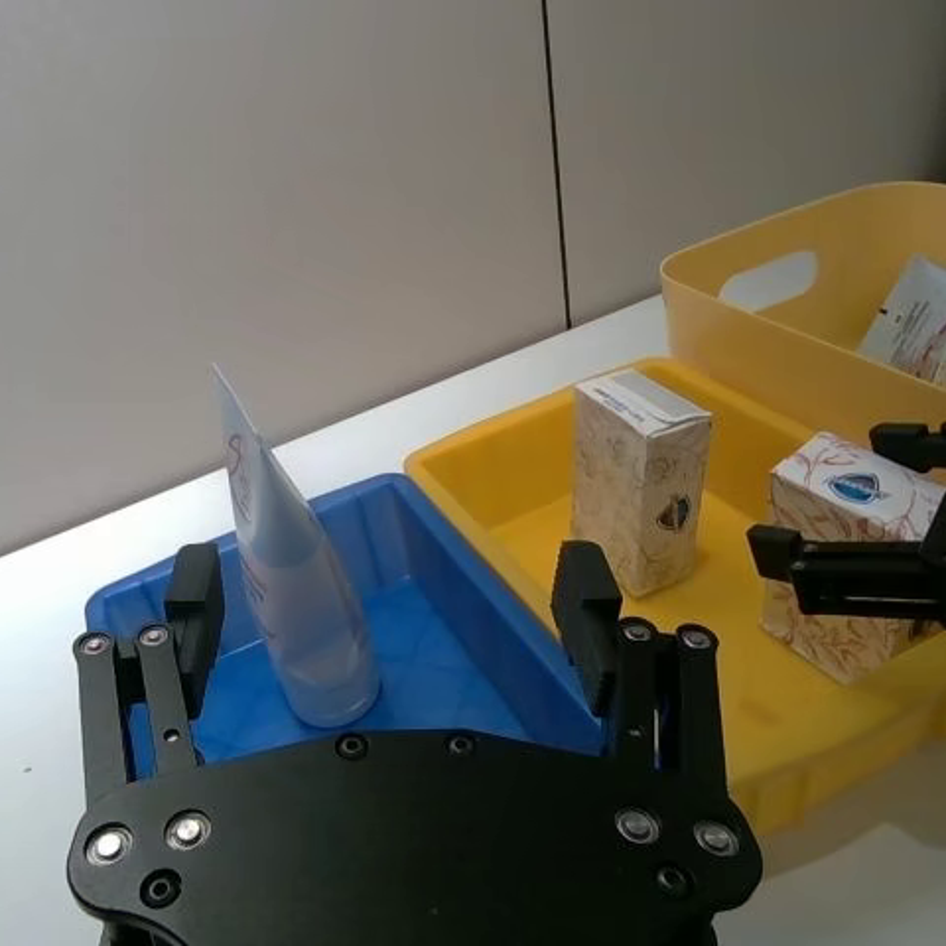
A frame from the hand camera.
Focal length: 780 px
Does the small cream carton at (641, 458) have a width larger than 80 mm?
Answer: no
